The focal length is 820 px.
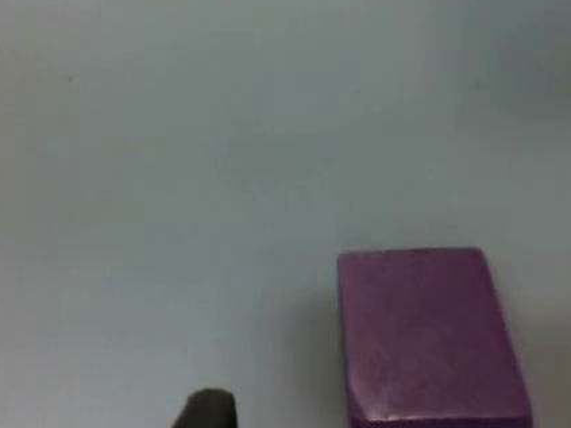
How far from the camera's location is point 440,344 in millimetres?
137

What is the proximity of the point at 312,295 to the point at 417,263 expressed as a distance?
0.069 ft

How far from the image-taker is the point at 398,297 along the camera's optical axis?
0.146 meters

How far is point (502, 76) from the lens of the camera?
0.162 m

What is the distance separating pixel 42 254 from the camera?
16.2 cm

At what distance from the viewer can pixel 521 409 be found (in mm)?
125

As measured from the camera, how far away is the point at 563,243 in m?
0.158

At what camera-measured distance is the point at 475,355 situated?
13.4cm

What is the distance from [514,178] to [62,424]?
0.099 metres

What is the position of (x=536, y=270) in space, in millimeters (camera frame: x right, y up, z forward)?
(48, -11, 157)

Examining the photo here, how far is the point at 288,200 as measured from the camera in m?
0.161

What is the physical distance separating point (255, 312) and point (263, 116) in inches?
1.52

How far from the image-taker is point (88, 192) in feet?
0.533

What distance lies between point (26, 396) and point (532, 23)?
12.2 cm

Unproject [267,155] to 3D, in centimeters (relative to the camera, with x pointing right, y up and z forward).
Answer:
(-0.3, 1.1, 16.2)

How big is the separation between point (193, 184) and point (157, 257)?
0.016 meters

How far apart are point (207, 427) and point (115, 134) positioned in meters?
0.080

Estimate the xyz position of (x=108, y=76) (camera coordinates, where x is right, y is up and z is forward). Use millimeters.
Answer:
(-35, 28, 165)
